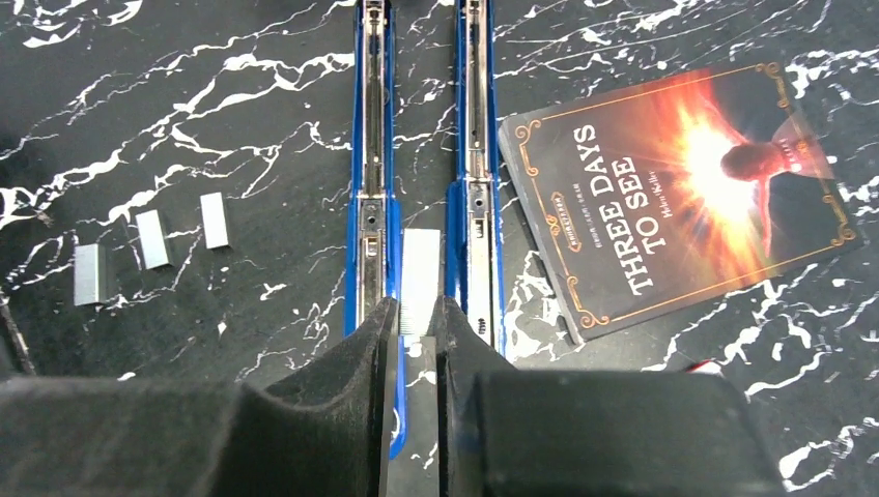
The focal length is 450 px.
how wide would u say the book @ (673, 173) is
roughly 14.4 centimeters

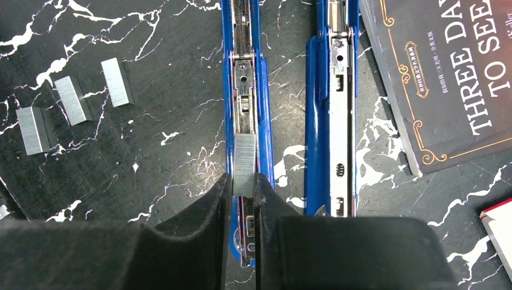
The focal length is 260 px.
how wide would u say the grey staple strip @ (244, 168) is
roughly 1.2 centimeters

